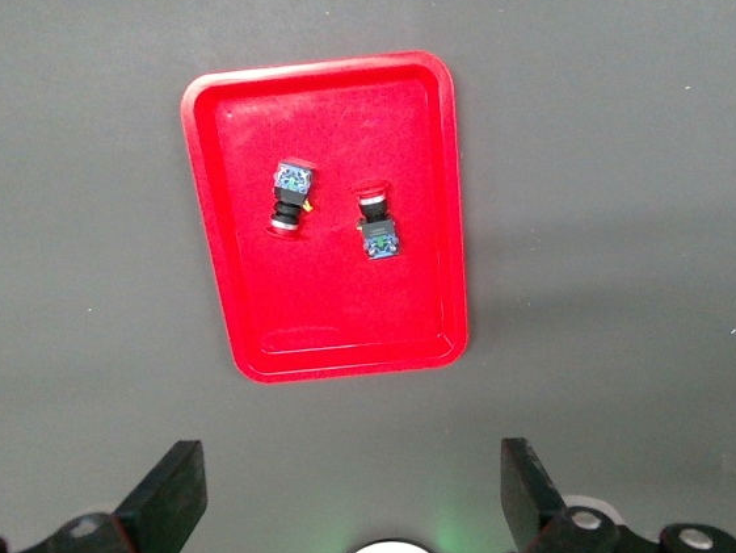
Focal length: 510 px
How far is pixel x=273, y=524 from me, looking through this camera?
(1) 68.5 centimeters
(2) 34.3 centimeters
1
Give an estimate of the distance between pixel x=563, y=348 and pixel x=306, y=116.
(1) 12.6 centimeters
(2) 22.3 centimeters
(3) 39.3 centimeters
3
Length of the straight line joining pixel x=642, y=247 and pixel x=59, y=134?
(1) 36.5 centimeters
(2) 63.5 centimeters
2
